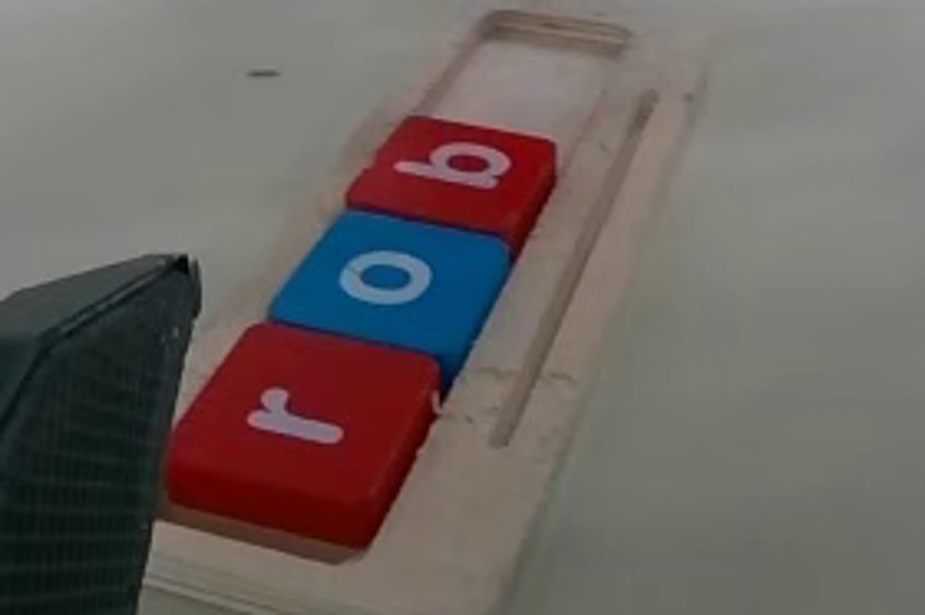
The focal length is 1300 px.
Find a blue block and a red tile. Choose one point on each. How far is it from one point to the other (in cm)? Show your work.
Blue block: at (384, 279), depth ≈ 21.2 cm
Red tile: at (457, 173), depth ≈ 23.9 cm
Difference in the image plane ≈ 2.1 cm
Depth difference = 23.9 − 21.2 = 2.7 cm
Straight-line distance = √(difference in the image plane² + depth difference²) = √(2.1² + 2.7²) = 3.4 cm
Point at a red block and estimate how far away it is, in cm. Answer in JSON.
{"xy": [302, 434], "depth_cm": 17.9}
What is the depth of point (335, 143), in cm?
27.6
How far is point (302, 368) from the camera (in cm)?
19.1
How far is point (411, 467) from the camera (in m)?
0.183
